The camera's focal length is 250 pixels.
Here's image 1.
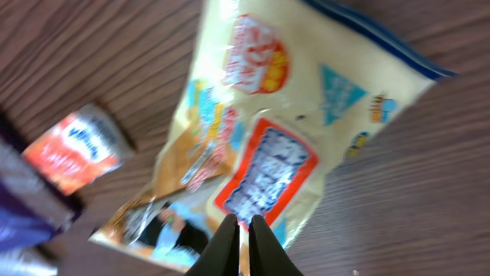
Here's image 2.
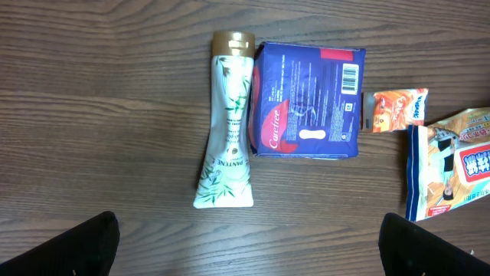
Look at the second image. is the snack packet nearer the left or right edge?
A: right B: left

A: right

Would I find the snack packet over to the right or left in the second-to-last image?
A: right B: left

B: left

